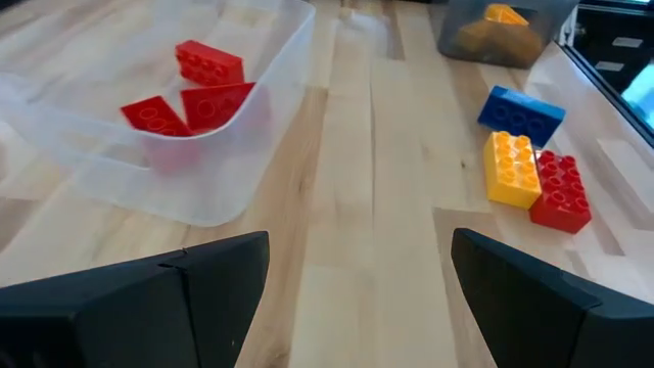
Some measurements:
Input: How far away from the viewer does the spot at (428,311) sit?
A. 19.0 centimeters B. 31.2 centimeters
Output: A
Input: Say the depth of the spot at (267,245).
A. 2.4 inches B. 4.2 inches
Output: B
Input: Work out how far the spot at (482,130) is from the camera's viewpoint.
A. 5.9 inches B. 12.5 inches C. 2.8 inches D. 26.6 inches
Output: B
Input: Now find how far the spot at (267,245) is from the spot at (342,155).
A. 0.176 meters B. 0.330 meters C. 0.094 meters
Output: A
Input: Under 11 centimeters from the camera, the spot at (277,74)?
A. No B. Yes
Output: A
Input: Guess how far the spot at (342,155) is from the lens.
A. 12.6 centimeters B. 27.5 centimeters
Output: B
